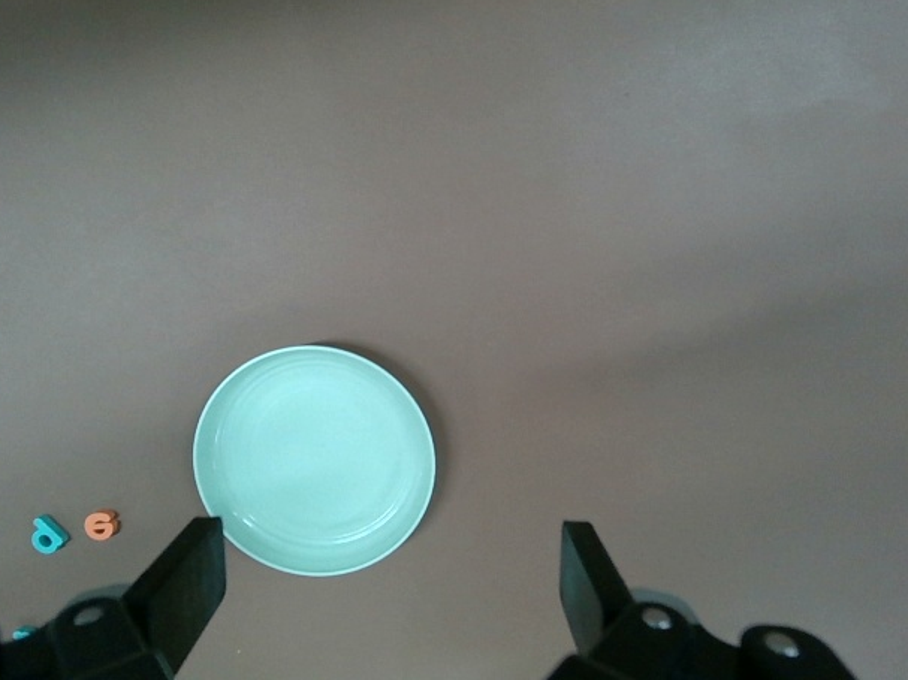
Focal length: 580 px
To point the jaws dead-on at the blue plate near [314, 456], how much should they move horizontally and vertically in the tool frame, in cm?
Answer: It's 8.9 centimetres to the left and 9.2 centimetres down.
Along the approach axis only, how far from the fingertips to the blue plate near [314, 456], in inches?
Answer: About 12.7 inches along the axis.
